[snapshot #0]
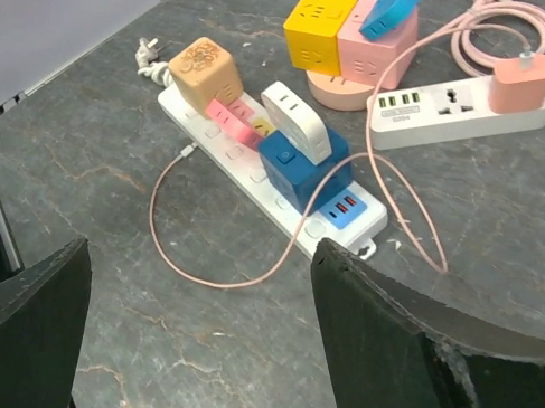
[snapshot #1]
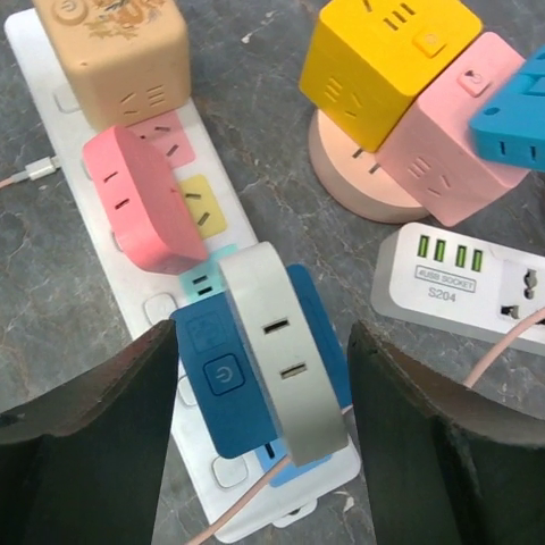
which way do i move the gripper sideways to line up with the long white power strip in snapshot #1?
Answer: Right.
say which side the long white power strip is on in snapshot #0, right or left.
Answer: Right.
